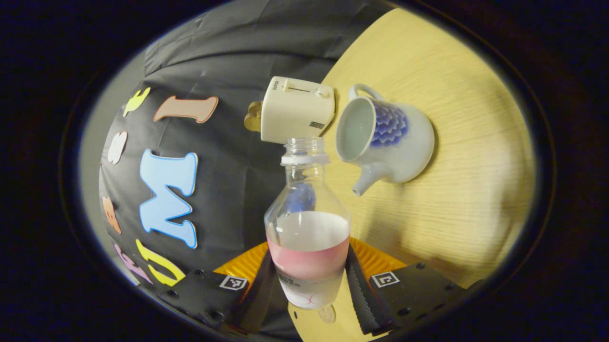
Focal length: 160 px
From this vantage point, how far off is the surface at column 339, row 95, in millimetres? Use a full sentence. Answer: The surface at column 339, row 95 is at a depth of 311 mm.
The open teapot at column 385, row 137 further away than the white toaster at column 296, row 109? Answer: no
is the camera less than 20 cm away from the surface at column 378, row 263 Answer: yes
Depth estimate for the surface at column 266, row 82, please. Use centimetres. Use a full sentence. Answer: The surface at column 266, row 82 has a depth from the camera of 56.6 cm.
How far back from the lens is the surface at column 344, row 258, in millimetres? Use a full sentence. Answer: The surface at column 344, row 258 lies at roughly 97 mm from the camera.
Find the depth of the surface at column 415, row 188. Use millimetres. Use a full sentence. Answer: The range from the camera to the surface at column 415, row 188 is 130 mm.
